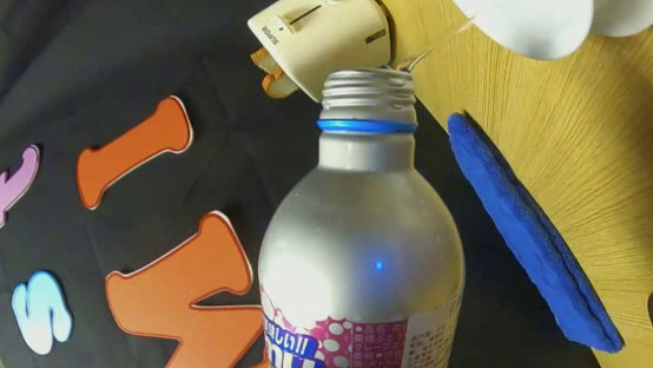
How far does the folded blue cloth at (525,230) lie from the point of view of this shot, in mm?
307 millimeters
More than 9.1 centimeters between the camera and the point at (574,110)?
yes
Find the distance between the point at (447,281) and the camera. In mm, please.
85 millimeters
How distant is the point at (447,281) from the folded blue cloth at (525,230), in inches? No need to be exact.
11 inches
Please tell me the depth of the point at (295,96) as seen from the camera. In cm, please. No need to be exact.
57 centimeters
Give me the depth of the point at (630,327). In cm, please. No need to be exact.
20 centimeters
